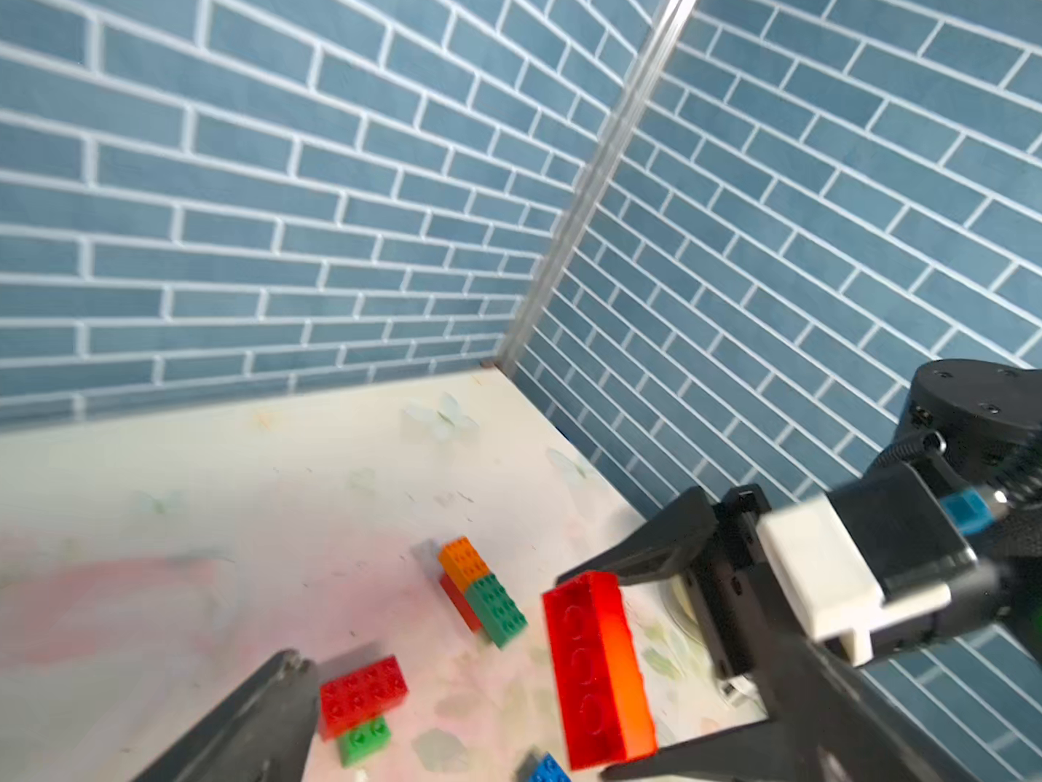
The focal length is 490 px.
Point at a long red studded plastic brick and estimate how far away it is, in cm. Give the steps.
Pixel: (608, 663)
Endpoints: (555, 675), (638, 662)
Size in pixels = sqrt((638 - 555)^2 + (675 - 662)^2) = 84 px
Physical size ≈ 3.2 cm
Depth = focal length * physical size / size in pixels = 490 * 3.2 / 84 = 18.7 cm
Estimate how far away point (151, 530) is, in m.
0.423
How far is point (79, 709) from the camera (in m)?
0.320
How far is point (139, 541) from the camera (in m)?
0.412
